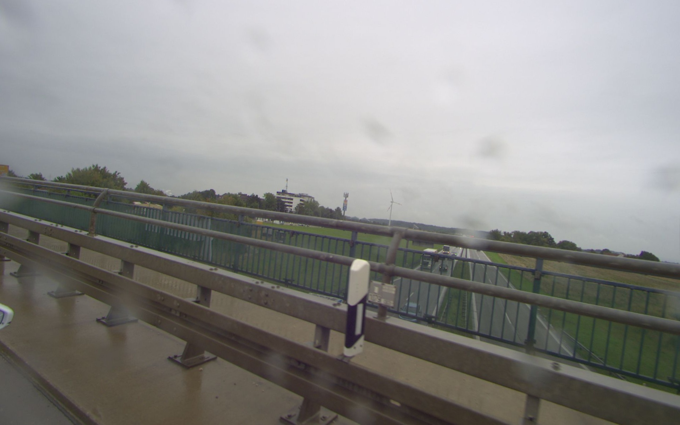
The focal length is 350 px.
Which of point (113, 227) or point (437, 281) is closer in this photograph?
point (437, 281)

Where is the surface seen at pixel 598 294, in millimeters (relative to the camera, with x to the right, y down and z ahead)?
(56990, 15531, 77459)

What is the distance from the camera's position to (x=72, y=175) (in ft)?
187

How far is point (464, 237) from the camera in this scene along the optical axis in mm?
2133

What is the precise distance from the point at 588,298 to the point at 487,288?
83949mm

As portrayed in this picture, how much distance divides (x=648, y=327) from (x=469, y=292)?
5.61ft

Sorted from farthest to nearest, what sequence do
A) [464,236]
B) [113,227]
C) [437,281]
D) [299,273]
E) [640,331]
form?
[113,227], [299,273], [437,281], [640,331], [464,236]

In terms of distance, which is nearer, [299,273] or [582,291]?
[299,273]

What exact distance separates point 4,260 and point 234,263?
371 cm

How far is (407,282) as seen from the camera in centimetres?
477

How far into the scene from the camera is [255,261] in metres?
6.28

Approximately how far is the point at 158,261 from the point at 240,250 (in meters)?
2.47

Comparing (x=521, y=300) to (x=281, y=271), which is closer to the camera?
(x=521, y=300)

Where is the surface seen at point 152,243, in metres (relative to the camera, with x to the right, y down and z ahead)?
(-4.28, 0.47, 7.91)

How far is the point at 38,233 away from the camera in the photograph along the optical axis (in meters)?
5.22

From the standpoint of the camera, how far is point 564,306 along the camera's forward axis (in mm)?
3845

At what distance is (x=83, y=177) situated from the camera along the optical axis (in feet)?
191

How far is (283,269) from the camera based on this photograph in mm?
5920

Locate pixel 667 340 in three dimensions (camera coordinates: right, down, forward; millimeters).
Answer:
(3176, 1107, 3407)

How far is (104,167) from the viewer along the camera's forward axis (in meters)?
65.2

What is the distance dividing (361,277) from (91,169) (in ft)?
243

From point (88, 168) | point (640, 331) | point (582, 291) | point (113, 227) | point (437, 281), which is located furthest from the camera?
point (582, 291)

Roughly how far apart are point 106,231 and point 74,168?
70.7 m
